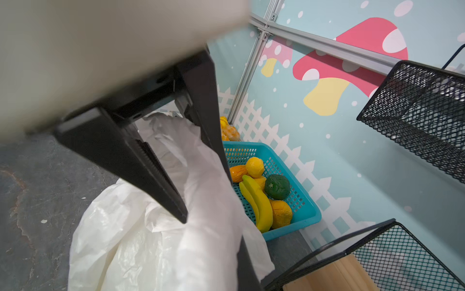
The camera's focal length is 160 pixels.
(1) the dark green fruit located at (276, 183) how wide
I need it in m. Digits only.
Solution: 0.066
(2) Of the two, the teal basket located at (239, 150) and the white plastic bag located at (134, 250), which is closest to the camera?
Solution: white plastic bag
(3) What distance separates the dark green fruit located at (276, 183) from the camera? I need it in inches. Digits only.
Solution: 17.2
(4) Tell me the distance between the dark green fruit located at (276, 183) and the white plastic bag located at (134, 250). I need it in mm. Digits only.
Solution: 381
